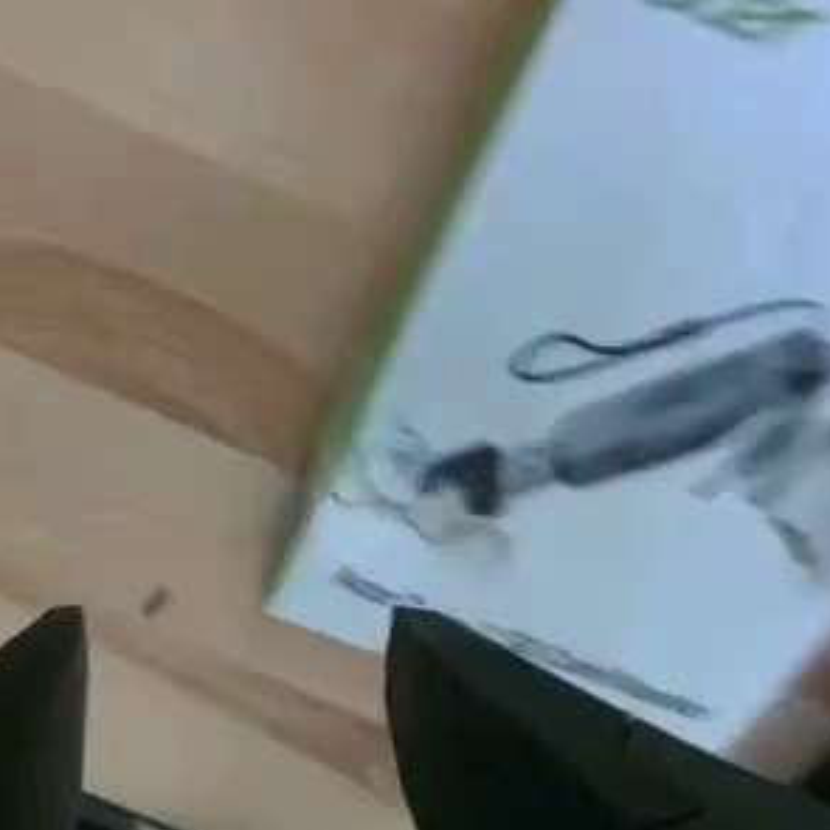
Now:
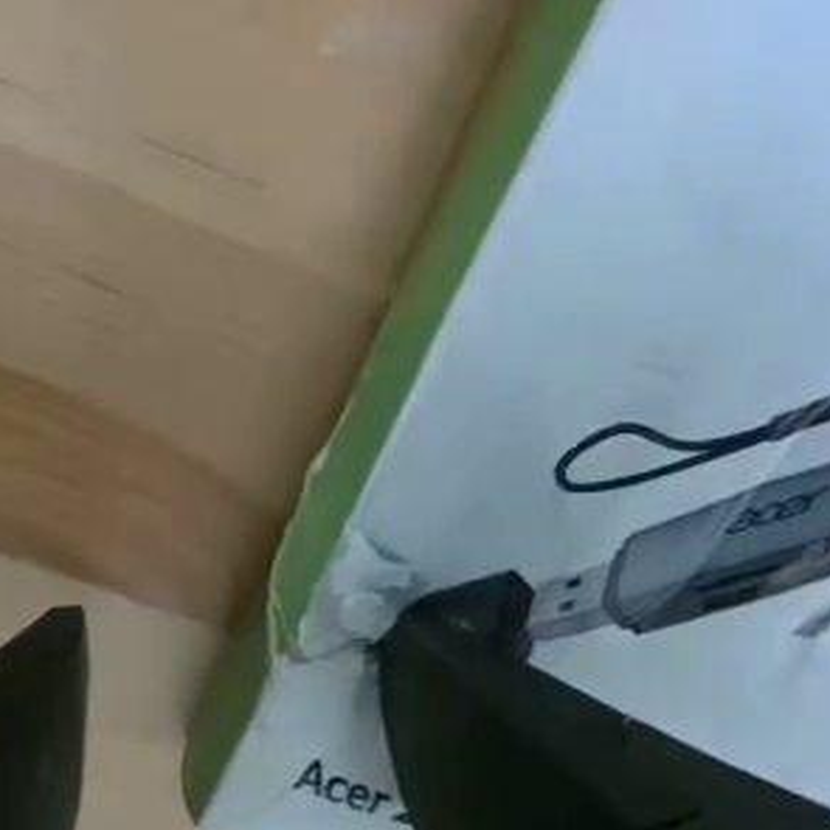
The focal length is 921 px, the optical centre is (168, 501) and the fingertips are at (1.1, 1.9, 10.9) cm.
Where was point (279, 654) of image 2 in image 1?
[327, 494]
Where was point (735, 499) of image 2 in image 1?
[639, 390]
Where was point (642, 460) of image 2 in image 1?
[572, 358]
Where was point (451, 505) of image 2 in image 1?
[444, 389]
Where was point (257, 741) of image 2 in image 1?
[312, 551]
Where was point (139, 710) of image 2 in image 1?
[233, 527]
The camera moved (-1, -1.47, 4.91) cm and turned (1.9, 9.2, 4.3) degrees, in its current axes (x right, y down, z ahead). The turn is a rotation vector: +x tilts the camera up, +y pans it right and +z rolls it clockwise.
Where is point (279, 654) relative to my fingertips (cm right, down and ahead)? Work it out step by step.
Same point in image 1: (327, 494)
Lens distortion: small
With the camera's turn undone = (327, 494) rotated by (-1.9, -9.2, -4.3) degrees = (178, 518)
Shift in y = 518 - 654 = -136 px
Pixels from centre = 518 - 501 = 17 px
Depth = (focal length · move down - pixels from centre · move ahead) / shift = (921 · (-1.47) - 17 · 4.91) / (-136) = (-1353.87 - 83.47) / (-136) = -1437.34 / (-136) = 10.6 cm
Right of the camera = (x - centre x) · depth / focal length = (279 - 168) · 10.6 / 921 = 1.3 cm
Down from the camera = (y - centre y) · depth / focal length = (654 - 501) · 10.6 / 921 = 1.8 cm
Offset = (right, down, depth) - fingertips = (1.3, 1.8, 10.6) - (1.1, 1.9, 10.9) = (0.2, -0.1, -0.3) cm
Between the fingers? yes
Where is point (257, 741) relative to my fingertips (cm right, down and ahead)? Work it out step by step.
Same point in image 1: (312, 551)
Lens distortion: small
With the camera's turn undone = (312, 551) rotated by (-1.9, -9.2, -4.3) degrees = (168, 576)
Shift in y = 576 - 741 = -165 px
Pixels from centre = 576 - 501 = 75 px
Depth = (focal length · move down - pixels from centre · move ahead) / shift = (921 · (-1.47) - 75 · 4.91) / (-165) = (-1353.87 - 368.25) / (-165) = -1722.12 / (-165) = 10.4 cm
Right of the camera = (x - centre x) · depth / focal length = (257 - 168) · 10.4 / 921 = 1.0 cm
Down from the camera = (y - centre y) · depth / focal length = (741 - 501) · 10.4 / 921 = 2.7 cm
Offset = (right, down, depth) - fingertips = (1.0, 2.7, 10.4) - (1.1, 1.9, 10.9) = (-0.1, 0.8, -0.5) cm
Between the fingers? yes
